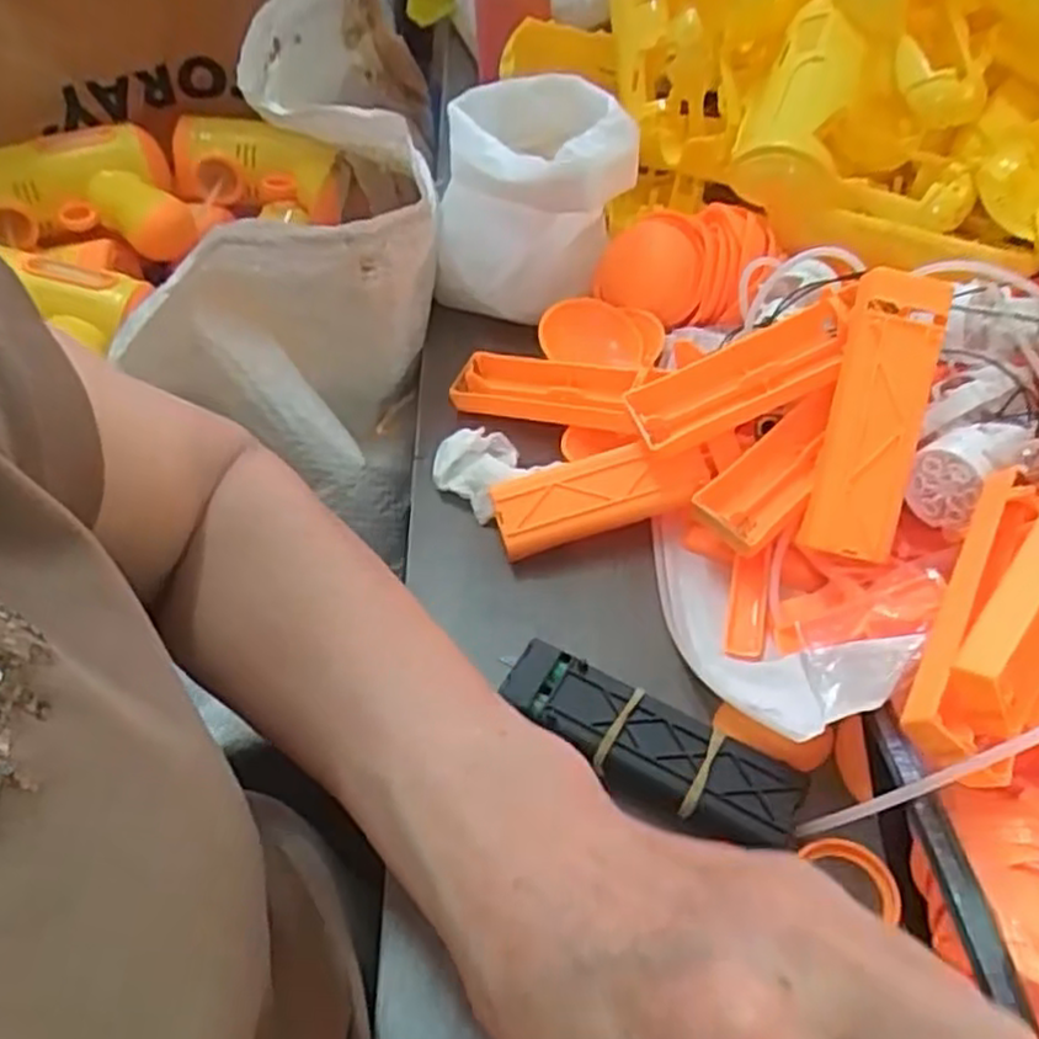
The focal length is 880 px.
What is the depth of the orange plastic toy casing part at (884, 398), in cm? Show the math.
Opposite edges: (907, 272), (843, 557)
True span ≈ 11.3 cm
Span in the image = √((907 - 843)² + (557 - 272)²) = 292 px
Distance from the camera = focal length × true span / span in the image = 880 × 11.3 / 292 = 34.1 cm
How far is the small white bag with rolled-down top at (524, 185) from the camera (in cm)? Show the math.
Opposite edges: (533, 76), (533, 325)
True span ≈ 14.0 cm
Span in the image = 325 - 76 = 249 px
Distance from the camera = focal length × true span / span in the image = 880 × 14.0 / 249 = 49.5 cm
